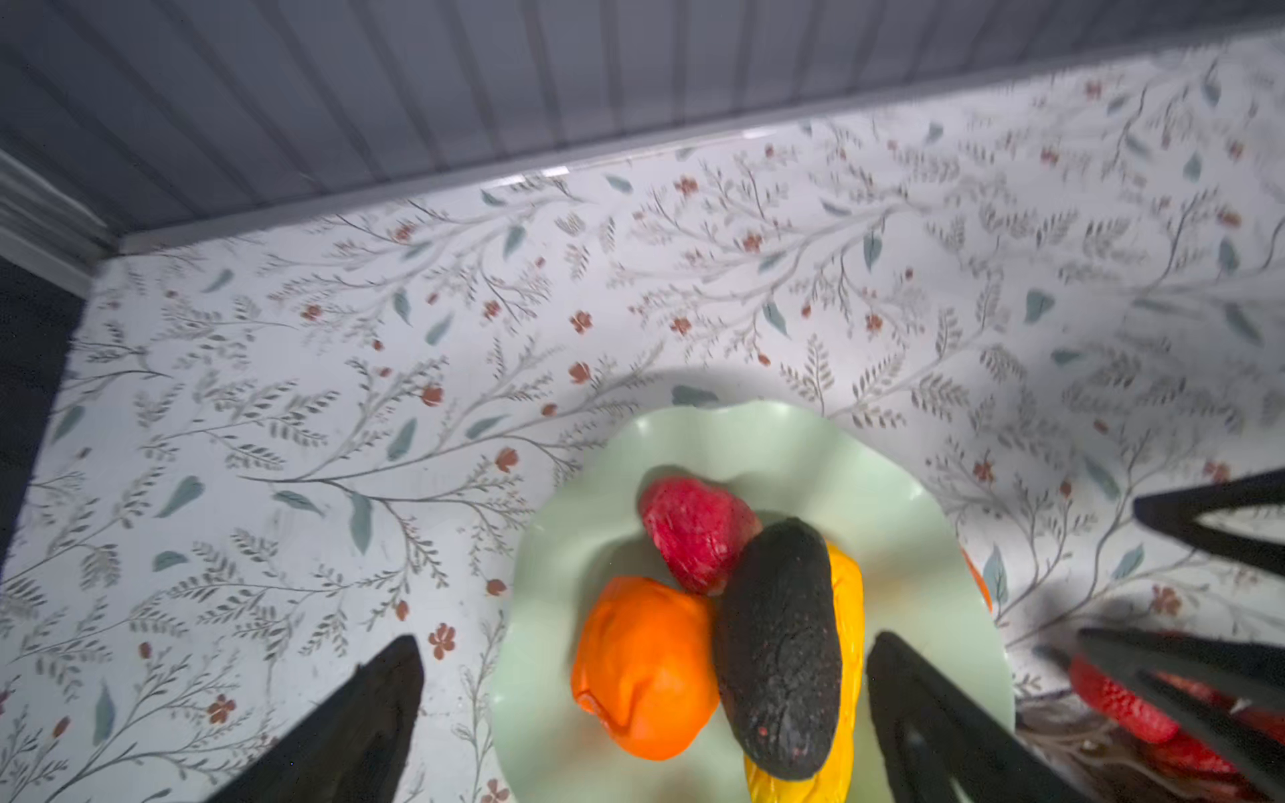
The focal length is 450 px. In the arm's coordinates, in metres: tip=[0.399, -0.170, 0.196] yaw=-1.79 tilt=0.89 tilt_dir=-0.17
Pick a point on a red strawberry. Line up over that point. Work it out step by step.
Red strawberry: at (703, 525)
Spot straight below the gripper: (654, 639)
Gap right in the picture ≈ 0.025 m
Gap up in the picture ≈ 0.048 m
Picture right, in the arm's axes = (cos(yaw), sin(yaw)) = (cos(-1.79), sin(-1.79)) = (-0.217, -0.976)
Picture up, in the arm's axes = (-sin(yaw), cos(yaw)) = (0.976, -0.217)
Move = gap right * picture right + gap up * picture up = 0.025 * (-0.217, -0.976) + 0.048 * (0.976, -0.217) = (0.041, -0.035) m
Goal = tip + move = (0.399, -0.170) + (0.041, -0.035) = (0.440, -0.205) m
Distance to move = sqrt(0.041^2 + (-0.035)^2) = 0.054 m
Already lined up (within 0.02 m)? 0.054 >= 0.02, so no
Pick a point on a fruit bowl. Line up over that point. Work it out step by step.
Fruit bowl: at (765, 450)
Spot straight below the gripper: (654, 639)
Gap right in the picture ≈ 0.062 m
Gap up in the picture ≈ 0.086 m
Picture right, in the arm's axes = (cos(yaw), sin(yaw)) = (cos(-1.79), sin(-1.79)) = (-0.217, -0.976)
Picture up, in the arm's axes = (-sin(yaw), cos(yaw)) = (0.976, -0.217)
Move = gap right * picture right + gap up * picture up = 0.062 * (-0.217, -0.976) + 0.086 * (0.976, -0.217) = (0.070, -0.079) m
Goal = tip + move = (0.399, -0.170) + (0.070, -0.079) = (0.469, -0.249) m
Distance to move = sqrt(0.070^2 + (-0.079)^2) = 0.106 m
Already lined up (within 0.02 m)? 0.106 >= 0.02, so no
